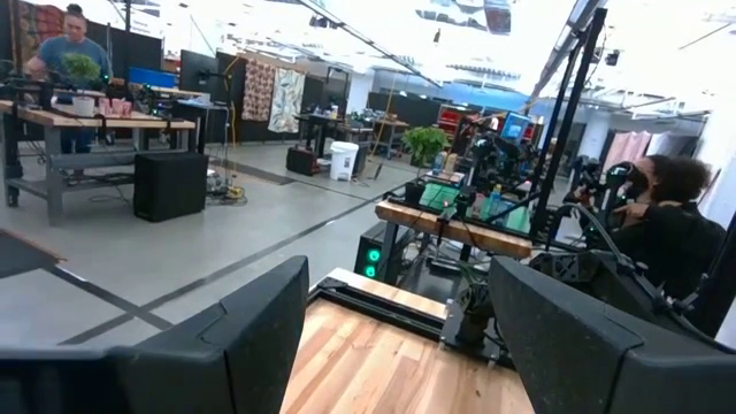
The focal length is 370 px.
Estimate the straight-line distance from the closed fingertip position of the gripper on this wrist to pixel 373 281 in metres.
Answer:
0.93

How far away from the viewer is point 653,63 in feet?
14.01

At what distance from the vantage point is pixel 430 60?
511.9 centimetres

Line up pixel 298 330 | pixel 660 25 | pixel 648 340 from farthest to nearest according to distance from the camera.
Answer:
pixel 660 25 > pixel 298 330 > pixel 648 340

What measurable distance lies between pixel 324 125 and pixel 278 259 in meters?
3.30

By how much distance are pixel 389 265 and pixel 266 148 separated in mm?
5165

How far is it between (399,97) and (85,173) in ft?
12.86

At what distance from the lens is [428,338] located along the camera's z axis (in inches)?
32.68

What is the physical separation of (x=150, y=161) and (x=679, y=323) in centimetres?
353.2

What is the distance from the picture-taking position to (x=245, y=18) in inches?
204.97

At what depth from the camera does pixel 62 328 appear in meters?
1.83

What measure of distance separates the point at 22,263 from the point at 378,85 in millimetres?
4534

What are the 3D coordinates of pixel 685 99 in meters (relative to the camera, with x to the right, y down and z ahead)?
(3.654, -1.280, 4.263)

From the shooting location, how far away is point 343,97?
18.463ft

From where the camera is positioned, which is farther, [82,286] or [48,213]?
[48,213]

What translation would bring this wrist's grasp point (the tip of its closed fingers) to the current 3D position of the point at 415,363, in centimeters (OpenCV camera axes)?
(8.0, 28.7, 62.9)

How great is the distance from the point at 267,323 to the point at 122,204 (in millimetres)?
4151

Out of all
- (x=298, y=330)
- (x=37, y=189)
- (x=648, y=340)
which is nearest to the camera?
(x=648, y=340)

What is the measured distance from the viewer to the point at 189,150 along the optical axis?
3.71 metres

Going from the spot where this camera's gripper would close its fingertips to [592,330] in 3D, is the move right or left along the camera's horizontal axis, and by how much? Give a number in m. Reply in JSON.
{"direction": "right", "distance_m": 0.029}

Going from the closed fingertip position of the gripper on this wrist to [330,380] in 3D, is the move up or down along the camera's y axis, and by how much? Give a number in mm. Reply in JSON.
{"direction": "down", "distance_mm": 280}

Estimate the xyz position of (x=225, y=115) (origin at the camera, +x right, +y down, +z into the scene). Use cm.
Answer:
(-169.7, -111.0, 436.3)

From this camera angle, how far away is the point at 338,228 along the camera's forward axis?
13.045ft

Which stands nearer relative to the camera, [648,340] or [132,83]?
[648,340]

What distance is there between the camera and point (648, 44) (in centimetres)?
425.2

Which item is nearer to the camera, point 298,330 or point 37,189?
point 298,330

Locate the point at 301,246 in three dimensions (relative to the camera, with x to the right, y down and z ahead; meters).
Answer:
(-0.614, 0.329, 3.348)
